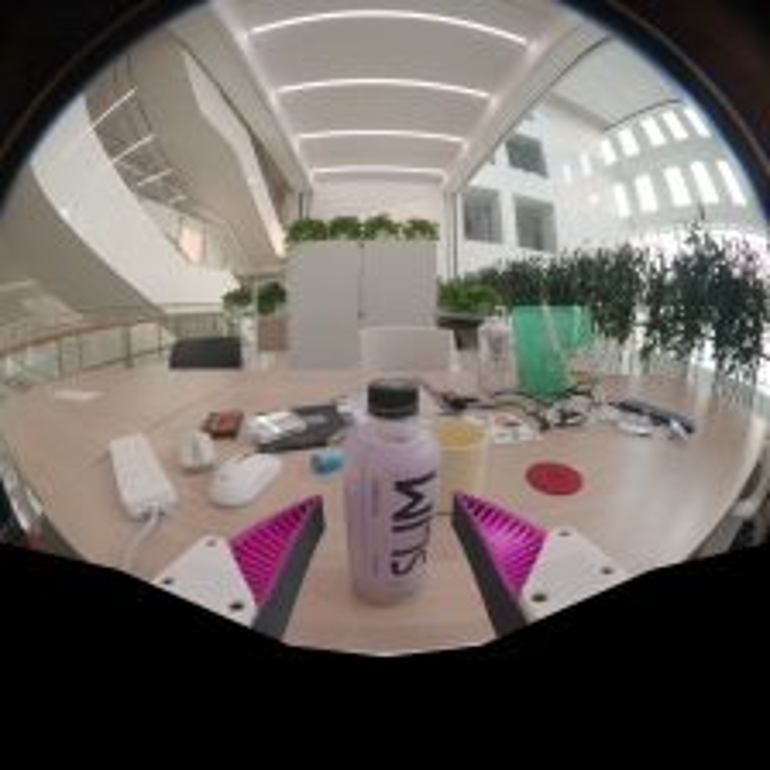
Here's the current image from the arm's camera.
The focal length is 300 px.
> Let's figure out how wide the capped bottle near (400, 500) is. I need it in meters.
0.057 m
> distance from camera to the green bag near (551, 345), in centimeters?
75.9 cm
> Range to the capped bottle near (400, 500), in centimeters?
16.5 cm
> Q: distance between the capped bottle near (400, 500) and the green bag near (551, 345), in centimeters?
77.3 cm
